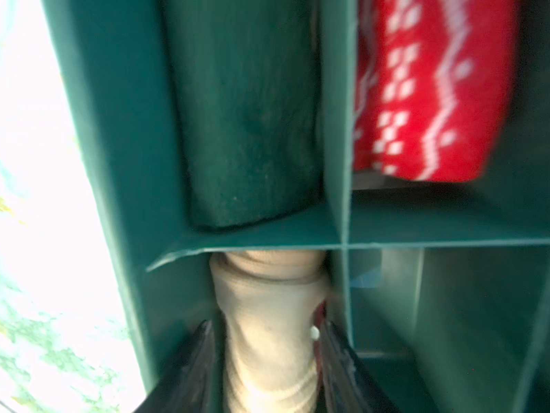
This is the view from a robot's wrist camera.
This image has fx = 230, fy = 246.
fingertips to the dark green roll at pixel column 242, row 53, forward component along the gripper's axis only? 23 millimeters more.
